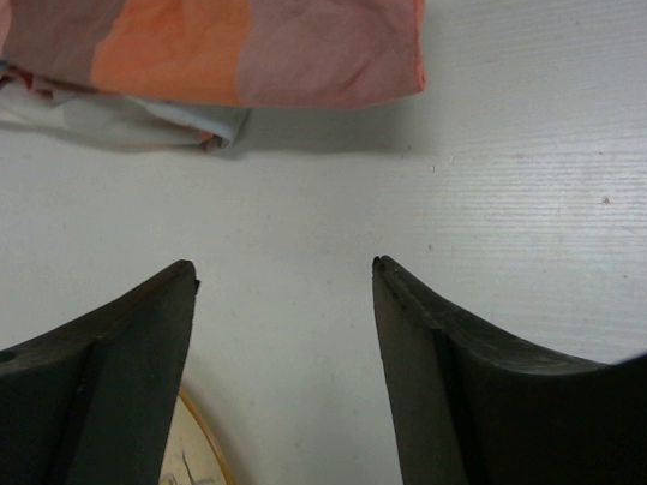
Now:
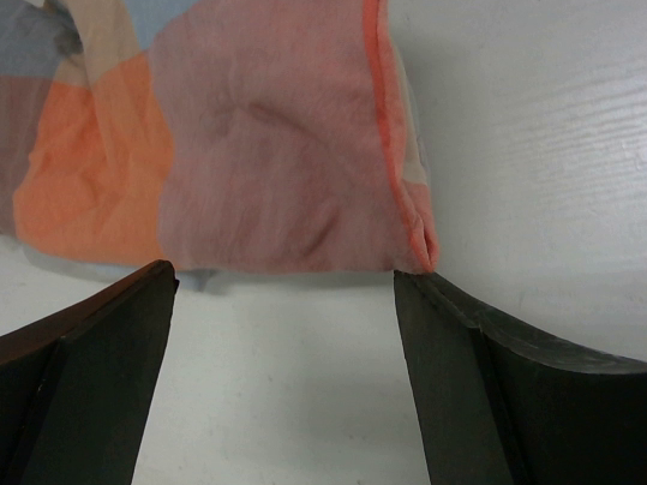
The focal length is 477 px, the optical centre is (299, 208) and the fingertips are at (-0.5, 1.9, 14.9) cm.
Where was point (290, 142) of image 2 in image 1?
[351, 14]
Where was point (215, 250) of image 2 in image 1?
[279, 83]
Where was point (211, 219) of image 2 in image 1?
[280, 63]
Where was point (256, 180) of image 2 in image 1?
[318, 40]
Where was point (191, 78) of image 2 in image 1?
out of view
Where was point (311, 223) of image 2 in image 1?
[353, 65]
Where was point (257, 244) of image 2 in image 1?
[311, 79]
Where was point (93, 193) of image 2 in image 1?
[170, 52]
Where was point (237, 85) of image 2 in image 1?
out of view
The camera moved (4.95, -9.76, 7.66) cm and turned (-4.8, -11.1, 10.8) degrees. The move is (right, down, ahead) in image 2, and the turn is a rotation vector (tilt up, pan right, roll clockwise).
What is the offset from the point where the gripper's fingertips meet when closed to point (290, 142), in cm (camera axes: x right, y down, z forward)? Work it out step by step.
In image 1: (351, 14)
Lens distortion: small
Corrected for the turn = (351, 14) rotated by (4.8, 11.1, -10.8) degrees = (406, -58)
Shift in y = -58 − 142 = -200 px
Pixels from centre = -58 − 208 = -266 px
Depth = (focal length × move down − pixels from centre × move ahead) ÷ shift = (477 × (-9.76) − (-266) × 7.66) ÷ (-200) = (-4655.52 − (-2037.56)) ÷ (-200) = -2617.96 ÷ (-200) = 13.1 cm
Right of the camera = (x − centre x) × depth ÷ focal length = (290 − 299) × 13.1 ÷ 477 = -0.2 cm
Down from the camera = (y − centre y) × depth ÷ focal length = (142 − 208) × 13.1 ÷ 477 = -1.8 cm
Offset = (right, down, depth) − fingertips = (-0.2, -1.8, 13.1) − (-0.5, 1.9, 14.9) = (0.3, -3.7, -1.8) cm
Between the fingers? no
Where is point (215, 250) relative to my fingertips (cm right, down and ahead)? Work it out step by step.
In image 1: (279, 83)
Lens distortion: small
Corrected for the turn = (279, 83) rotated by (4.8, 11.1, -10.8) degrees = (344, 36)
Shift in y = 36 − 250 = -214 px
Pixels from centre = 36 − 208 = -172 px
Depth = (focal length × move down − pixels from centre × move ahead) ÷ shift = (477 × (-9.76) − (-172) × 7.66) ÷ (-214) = (-4655.52 − (-1317.52)) ÷ (-214) = -3338 ÷ (-214) = 15.6 cm
Right of the camera = (x − centre x) × depth ÷ focal length = (215 − 299) × 15.6 ÷ 477 = -2.7 cm
Down from the camera = (y − centre y) × depth ÷ focal length = (250 − 208) × 15.6 ÷ 477 = 1.4 cm
Offset = (right, down, depth) − fingertips = (-2.7, 1.4, 15.6) − (-0.5, 1.9, 14.9) = (-2.2, -0.5, 0.7) cm
Between the fingers? maybe
